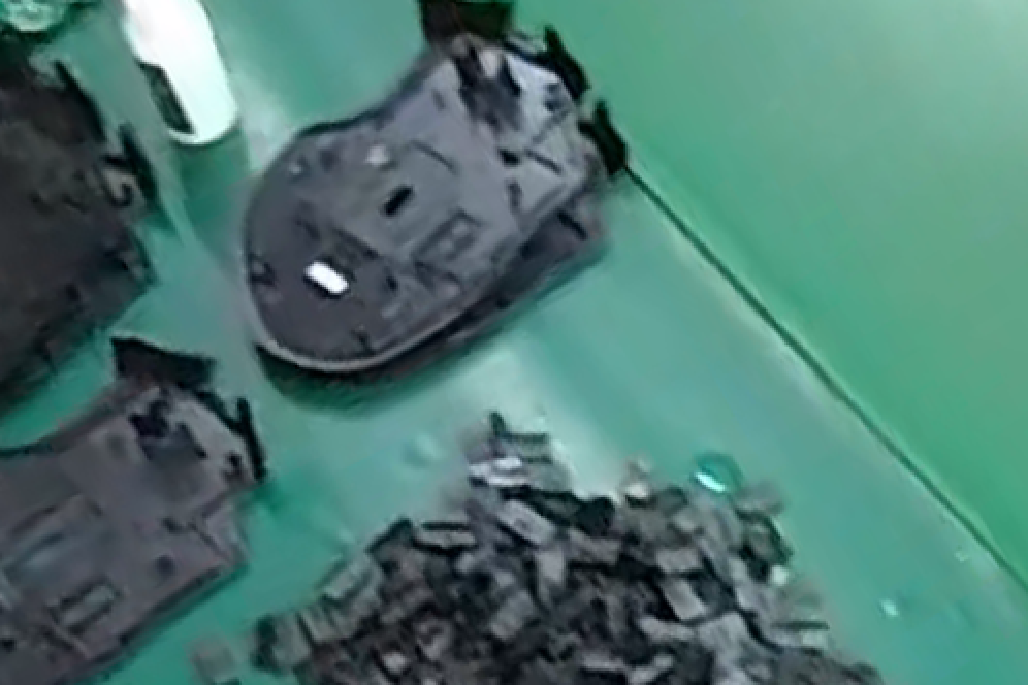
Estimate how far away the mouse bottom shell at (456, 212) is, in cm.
44.6
